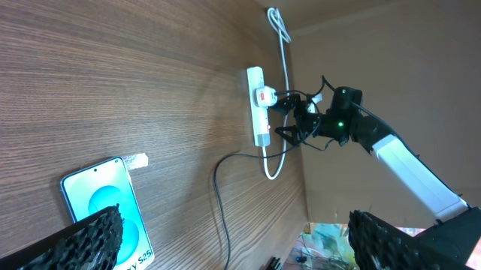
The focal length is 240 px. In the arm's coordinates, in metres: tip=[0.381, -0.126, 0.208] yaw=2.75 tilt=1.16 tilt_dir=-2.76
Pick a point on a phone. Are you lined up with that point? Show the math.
Phone: at (95, 187)
Going straight down, the gripper lands at: (18, 204)
Offset right in the image: about 0.059 m
Offset up in the image: about 0.016 m
Image right, in the arm's axes = (cos(yaw), sin(yaw)) = (cos(2.75), sin(2.75)) = (-0.924, 0.382)
Image up, in the arm's axes = (-sin(yaw), cos(yaw)) = (-0.382, -0.924)
Move = offset right * image right + offset up * image up = 0.059 * (-0.924, 0.382) + 0.016 * (-0.382, -0.924) = (-0.061, 0.008) m
Goal = tip + move = (0.381, -0.126) + (-0.061, 0.008) = (0.320, -0.118) m
Length of the move = sqrt((-0.061)^2 + 0.008^2) = 0.062 m
Lined up (within 0.02 m)? 0.062 >= 0.02, so no
